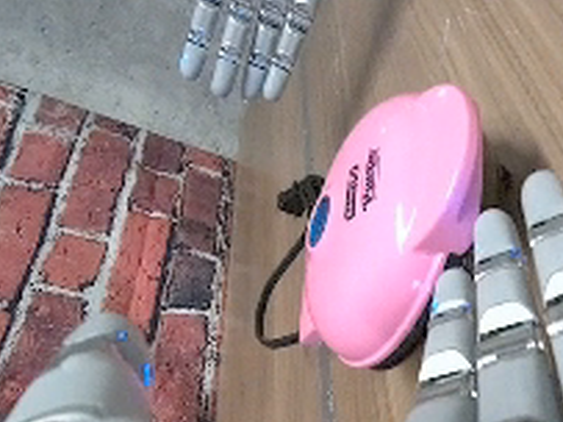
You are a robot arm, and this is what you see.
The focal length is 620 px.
depth order the spot at pixel column 181, row 90 vs the spot at pixel column 76, row 220 - farther: The spot at pixel column 181, row 90.
depth of the spot at pixel column 106, row 87: 110.4 cm.
the spot at pixel column 395, row 284 distance from viewpoint: 23.9 cm.
measured depth of the spot at pixel column 170, row 59: 108.8 cm.
proximity winner the spot at pixel column 339, row 54 vs the spot at pixel column 403, row 378: The spot at pixel column 403, row 378.
